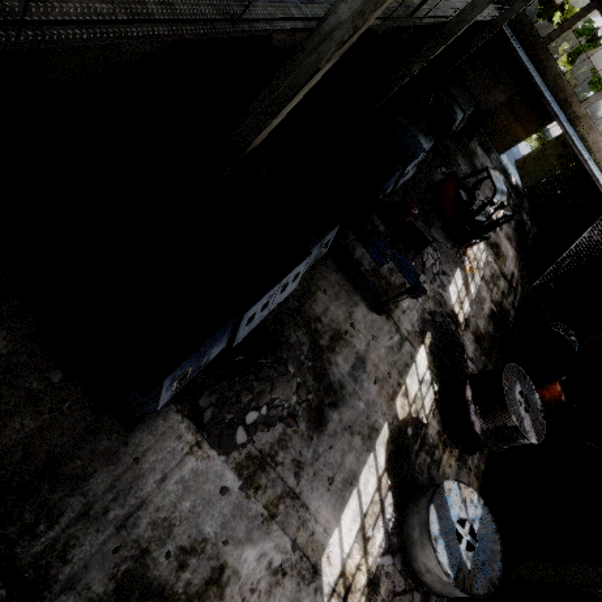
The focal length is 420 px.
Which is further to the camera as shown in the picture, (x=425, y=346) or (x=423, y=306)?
(x=423, y=306)

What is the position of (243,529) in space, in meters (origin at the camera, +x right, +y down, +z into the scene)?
(-0.91, 3.68, 7.02)

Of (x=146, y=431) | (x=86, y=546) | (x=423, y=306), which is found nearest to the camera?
(x=86, y=546)

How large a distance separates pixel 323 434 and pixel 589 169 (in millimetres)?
22197

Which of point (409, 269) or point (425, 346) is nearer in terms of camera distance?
point (409, 269)

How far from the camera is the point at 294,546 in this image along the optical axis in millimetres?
7445

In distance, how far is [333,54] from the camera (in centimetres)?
633

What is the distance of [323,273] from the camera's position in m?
10.6

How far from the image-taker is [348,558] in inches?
318

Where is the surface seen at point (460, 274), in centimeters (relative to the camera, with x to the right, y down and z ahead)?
(610, -101, 1567)

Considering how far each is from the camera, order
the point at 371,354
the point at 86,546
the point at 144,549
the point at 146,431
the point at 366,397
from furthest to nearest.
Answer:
1. the point at 371,354
2. the point at 366,397
3. the point at 146,431
4. the point at 144,549
5. the point at 86,546

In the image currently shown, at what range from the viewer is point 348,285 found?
11.1 metres

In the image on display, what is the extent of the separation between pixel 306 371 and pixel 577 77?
166 ft

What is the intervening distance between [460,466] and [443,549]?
128 inches

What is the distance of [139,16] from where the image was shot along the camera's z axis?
153 inches

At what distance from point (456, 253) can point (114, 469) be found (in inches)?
547

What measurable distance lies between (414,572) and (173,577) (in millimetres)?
5120

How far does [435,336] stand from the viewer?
1288 cm

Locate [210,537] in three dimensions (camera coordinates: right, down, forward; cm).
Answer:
(-136, 359, 666)

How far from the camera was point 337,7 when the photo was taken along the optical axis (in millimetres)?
5838

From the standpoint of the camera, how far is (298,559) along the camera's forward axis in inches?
293

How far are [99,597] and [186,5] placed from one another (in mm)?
7121

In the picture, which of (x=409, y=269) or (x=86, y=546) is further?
(x=409, y=269)
